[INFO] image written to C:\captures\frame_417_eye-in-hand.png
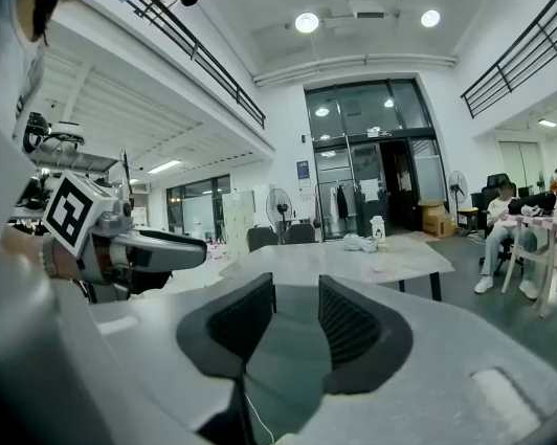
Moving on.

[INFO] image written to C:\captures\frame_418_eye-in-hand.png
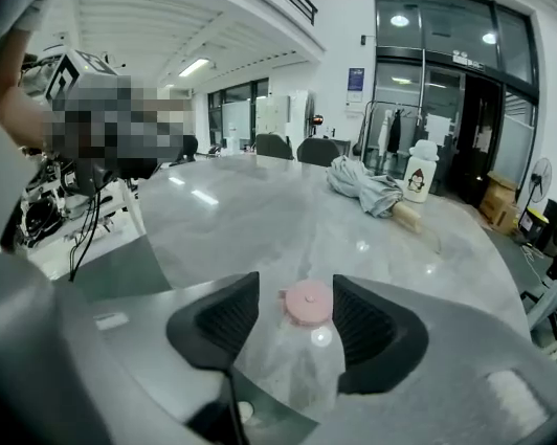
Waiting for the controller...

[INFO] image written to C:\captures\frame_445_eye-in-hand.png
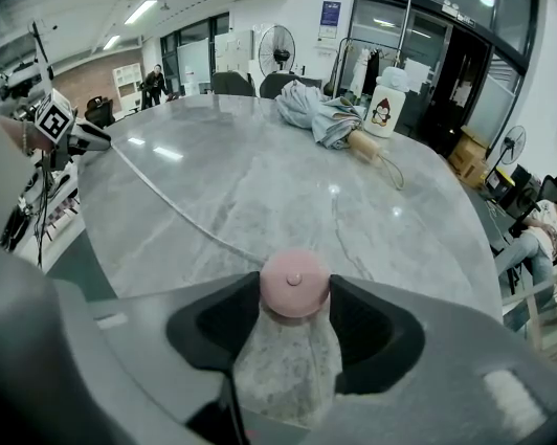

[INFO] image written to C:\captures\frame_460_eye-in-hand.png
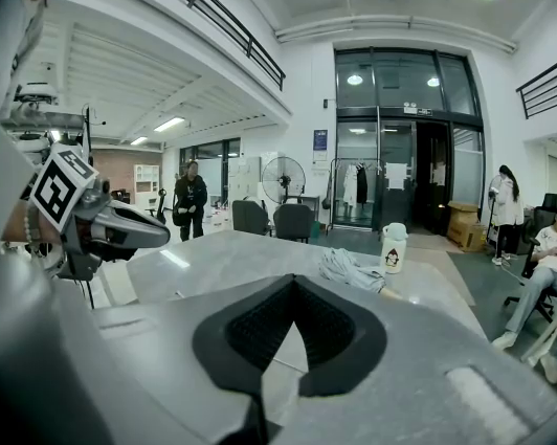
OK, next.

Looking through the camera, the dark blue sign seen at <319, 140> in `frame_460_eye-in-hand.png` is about two hundred eighty-six centimetres away.
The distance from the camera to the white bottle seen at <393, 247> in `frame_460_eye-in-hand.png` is forty-seven centimetres.
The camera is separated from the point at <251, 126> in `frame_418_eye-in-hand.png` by four hundred seven centimetres.
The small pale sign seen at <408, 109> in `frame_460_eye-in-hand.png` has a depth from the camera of two hundred three centimetres.
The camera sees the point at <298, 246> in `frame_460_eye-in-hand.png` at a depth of seventy-eight centimetres.
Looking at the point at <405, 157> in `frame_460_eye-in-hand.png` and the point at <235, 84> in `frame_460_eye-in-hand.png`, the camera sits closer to the point at <235, 84> in `frame_460_eye-in-hand.png`.
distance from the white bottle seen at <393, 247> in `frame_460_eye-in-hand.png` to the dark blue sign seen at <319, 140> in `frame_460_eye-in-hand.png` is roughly two hundred ninety-nine centimetres
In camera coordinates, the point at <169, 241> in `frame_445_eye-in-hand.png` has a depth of fourteen centimetres.
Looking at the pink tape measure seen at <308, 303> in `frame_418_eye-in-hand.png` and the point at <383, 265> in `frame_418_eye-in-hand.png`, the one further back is the point at <383, 265> in `frame_418_eye-in-hand.png`.
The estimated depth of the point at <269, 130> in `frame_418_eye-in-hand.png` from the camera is three hundred eight centimetres.
